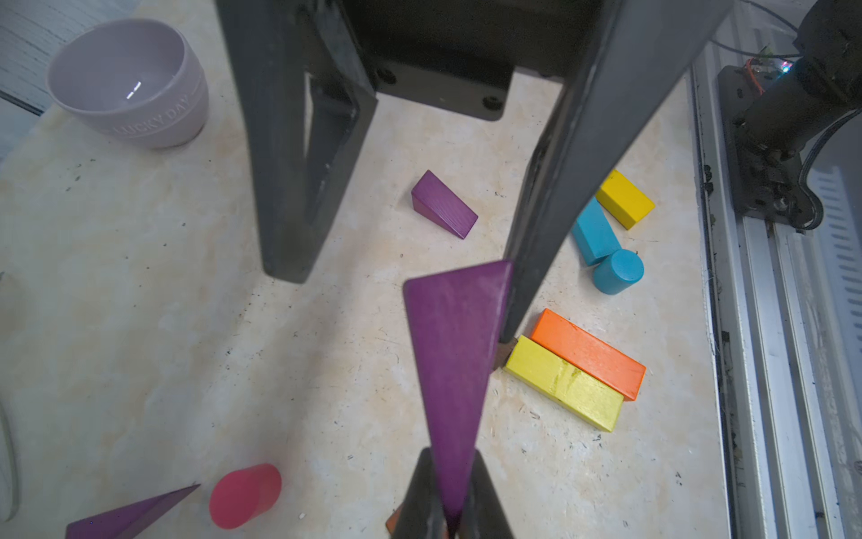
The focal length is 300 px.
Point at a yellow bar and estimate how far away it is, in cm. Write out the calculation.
Location: (543, 369)
Edge pixels: (555, 400), (575, 367)
Size in pixels = sqrt((575 - 555)**2 + (400 - 367)**2) = 39 px
Physical size ~ 2.8 cm
Distance from the camera = focal length * physical size / size in pixels = 300 * 2.8 / 39 = 21.5 cm
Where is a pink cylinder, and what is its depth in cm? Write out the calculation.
Location: (247, 491)
Edge pixels: (231, 472), (257, 515)
Size in pixels = sqrt((257 - 231)**2 + (515 - 472)**2) = 50 px
Physical size ~ 2.9 cm
Distance from the camera = focal length * physical size / size in pixels = 300 * 2.9 / 50 = 17.4 cm
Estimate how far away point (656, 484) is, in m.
0.22
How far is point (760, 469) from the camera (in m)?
0.22
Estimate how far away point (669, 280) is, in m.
0.28
